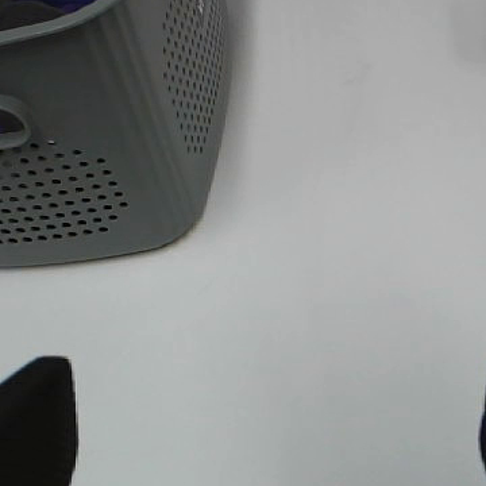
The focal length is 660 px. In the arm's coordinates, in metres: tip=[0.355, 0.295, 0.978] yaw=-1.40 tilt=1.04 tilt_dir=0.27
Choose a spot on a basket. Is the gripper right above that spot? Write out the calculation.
Basket: at (107, 134)
Where the gripper would land: below the picture
Error right in the picture ≈ -0.117 m
Error up in the picture ≈ 0.225 m
Picture right, in the arm's axes = (cos(yaw), sin(yaw)) = (cos(-1.40), sin(-1.40)) = (0.170, -0.985)
Picture up, in the arm's axes = (-sin(yaw), cos(yaw)) = (0.985, 0.170)
Move = error right · picture right + error up · picture up = -0.117 · (0.170, -0.985) + 0.225 · (0.985, 0.170) = (0.202, 0.153) m
Target = tip + move = (0.355, 0.295) + (0.202, 0.153) = (0.557, 0.448) m
Distance to move = √(0.202² + 0.153²) = 0.253 m
Lined up (within 0.02 m)? 0.253 ≥ 0.02, so no
